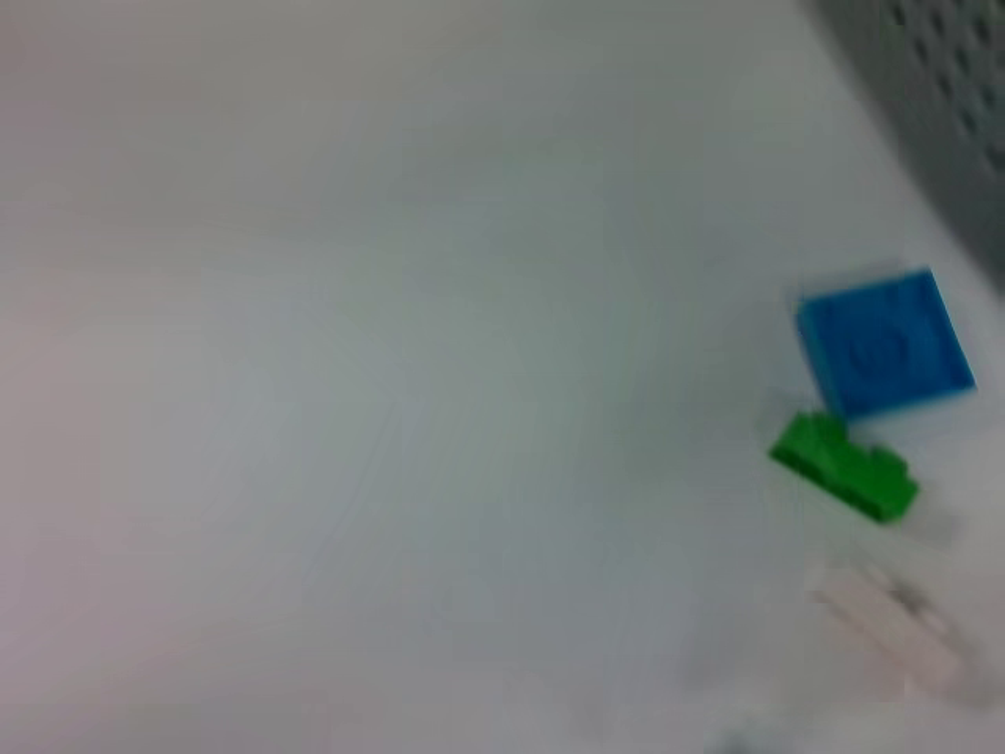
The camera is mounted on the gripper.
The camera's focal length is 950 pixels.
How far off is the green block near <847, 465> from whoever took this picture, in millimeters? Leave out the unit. 221
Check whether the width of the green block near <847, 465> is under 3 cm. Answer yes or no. yes
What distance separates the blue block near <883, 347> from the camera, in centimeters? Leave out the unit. 23.5
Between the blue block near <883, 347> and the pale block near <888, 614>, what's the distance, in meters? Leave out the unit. 0.064
